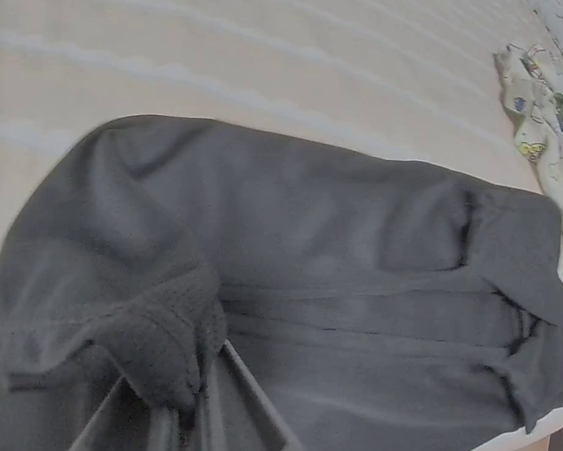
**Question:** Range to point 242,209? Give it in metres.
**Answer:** 0.180 m

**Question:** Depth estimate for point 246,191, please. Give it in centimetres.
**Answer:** 18.3 cm

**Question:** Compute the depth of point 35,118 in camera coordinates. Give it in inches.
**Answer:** 5.7 in

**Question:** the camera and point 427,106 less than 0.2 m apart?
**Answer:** No

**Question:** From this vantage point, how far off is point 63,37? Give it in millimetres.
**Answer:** 167 mm

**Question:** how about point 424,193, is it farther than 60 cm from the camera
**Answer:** No

